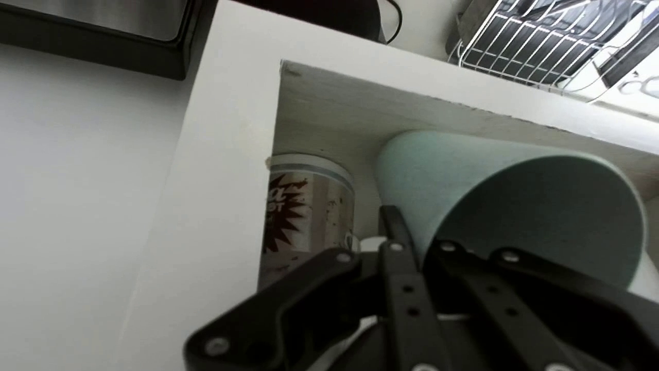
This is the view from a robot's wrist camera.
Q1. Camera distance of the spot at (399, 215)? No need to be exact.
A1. roughly 16 centimetres

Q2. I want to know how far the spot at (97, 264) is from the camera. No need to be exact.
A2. roughly 43 centimetres

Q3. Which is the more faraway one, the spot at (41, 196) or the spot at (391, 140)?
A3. the spot at (41, 196)

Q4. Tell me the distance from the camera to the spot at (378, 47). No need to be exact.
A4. roughly 24 centimetres

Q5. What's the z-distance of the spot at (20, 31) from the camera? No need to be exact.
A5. roughly 45 centimetres

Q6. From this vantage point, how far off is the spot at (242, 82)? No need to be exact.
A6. roughly 18 centimetres

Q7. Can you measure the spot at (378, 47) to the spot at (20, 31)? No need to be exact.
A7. roughly 46 centimetres

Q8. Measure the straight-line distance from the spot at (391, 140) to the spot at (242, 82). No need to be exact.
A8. roughly 11 centimetres

